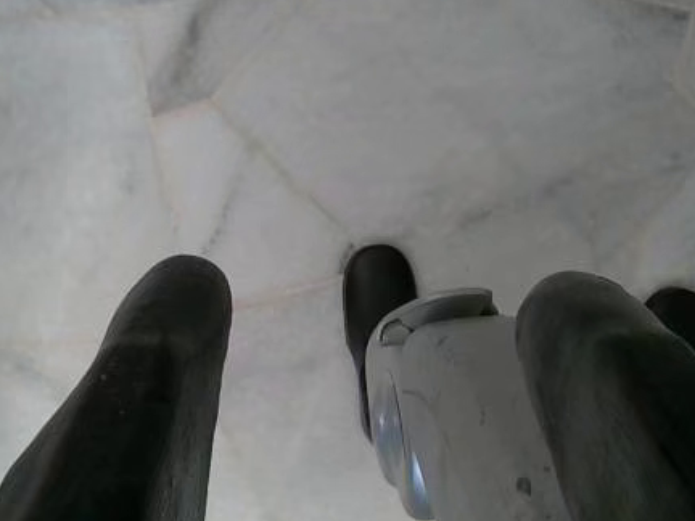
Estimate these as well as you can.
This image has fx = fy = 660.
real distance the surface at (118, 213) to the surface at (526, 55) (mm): 423
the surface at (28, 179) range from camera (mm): 631
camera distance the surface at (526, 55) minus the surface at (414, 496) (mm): 374
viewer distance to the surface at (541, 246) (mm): 640
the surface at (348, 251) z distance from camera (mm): 635
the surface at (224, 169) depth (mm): 629
